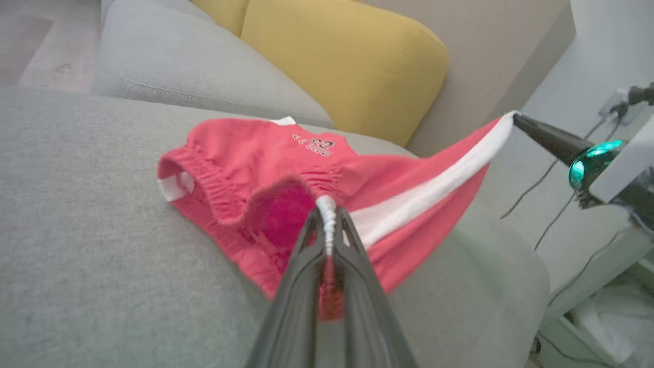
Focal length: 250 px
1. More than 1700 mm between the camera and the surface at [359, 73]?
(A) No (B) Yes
(A) No
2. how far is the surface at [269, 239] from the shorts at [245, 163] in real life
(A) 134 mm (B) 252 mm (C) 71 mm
(C) 71 mm
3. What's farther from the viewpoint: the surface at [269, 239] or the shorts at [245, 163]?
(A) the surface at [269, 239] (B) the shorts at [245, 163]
(B) the shorts at [245, 163]
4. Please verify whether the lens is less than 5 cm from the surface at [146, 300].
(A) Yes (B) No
(B) No
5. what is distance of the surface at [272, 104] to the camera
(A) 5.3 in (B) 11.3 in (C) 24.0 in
(C) 24.0 in
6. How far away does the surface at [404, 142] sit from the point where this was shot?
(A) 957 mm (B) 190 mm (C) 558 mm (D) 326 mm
(A) 957 mm
